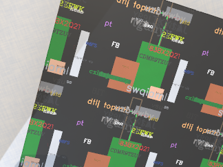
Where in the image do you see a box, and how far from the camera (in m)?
(150, 106), 0.284 m

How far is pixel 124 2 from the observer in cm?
26.2

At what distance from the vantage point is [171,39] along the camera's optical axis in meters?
0.272

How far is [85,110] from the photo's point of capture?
27.8 centimetres

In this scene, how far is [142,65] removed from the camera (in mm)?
275

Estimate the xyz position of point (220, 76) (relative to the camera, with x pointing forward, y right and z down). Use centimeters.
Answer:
(28.4, 10.4, -0.7)

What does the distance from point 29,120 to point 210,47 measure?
190mm

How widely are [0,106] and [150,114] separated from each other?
148mm

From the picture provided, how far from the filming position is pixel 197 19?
10.66 inches

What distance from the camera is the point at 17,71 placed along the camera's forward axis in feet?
0.957

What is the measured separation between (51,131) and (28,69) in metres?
0.065

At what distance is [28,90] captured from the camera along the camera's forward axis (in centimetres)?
29.6

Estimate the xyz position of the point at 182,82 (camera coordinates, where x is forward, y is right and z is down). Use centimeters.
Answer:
(28.2, 6.8, -0.1)

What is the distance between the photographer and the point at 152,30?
0.269 m
